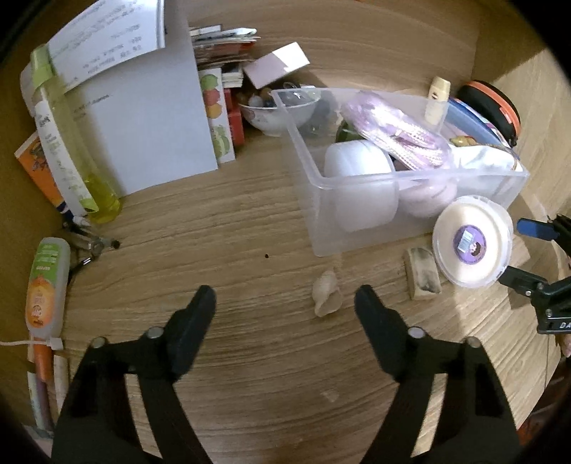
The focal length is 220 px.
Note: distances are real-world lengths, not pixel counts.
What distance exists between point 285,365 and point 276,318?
0.031m

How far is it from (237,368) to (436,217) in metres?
0.181

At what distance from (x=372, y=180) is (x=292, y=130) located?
0.205 ft

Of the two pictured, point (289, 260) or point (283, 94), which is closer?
point (289, 260)

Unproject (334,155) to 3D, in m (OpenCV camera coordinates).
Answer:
(0.032, -0.050, 0.137)

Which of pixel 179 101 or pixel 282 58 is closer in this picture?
pixel 179 101

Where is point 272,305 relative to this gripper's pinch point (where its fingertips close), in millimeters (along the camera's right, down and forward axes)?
(-8, 13, 5)

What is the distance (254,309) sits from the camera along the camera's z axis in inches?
5.28

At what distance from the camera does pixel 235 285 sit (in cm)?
14.5

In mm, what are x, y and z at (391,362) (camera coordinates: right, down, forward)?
(38, 47, 62)

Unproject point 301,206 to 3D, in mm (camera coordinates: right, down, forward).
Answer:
(13, -21, 185)

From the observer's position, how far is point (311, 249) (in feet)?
0.531

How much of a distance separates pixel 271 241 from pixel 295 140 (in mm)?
78

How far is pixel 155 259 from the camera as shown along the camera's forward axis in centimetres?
15.8

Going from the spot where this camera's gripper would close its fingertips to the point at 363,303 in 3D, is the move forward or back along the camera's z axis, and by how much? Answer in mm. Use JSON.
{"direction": "back", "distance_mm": 36}

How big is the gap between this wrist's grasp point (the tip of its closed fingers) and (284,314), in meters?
0.018

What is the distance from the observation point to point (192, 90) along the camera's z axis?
15.5cm

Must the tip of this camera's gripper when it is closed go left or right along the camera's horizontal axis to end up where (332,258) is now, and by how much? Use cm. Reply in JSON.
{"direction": "right", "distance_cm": 3.5}

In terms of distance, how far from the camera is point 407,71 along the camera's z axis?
27.6 centimetres

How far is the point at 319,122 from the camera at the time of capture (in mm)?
230

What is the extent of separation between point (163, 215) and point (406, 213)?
0.679 ft

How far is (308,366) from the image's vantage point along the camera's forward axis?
11.0 centimetres

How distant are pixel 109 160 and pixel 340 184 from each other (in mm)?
236

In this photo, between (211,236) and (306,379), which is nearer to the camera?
(306,379)

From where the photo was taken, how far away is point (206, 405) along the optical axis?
0.306 feet

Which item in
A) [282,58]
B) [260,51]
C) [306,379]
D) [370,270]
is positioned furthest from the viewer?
[260,51]

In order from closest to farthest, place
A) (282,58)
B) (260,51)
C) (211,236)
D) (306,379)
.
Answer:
(306,379)
(211,236)
(282,58)
(260,51)
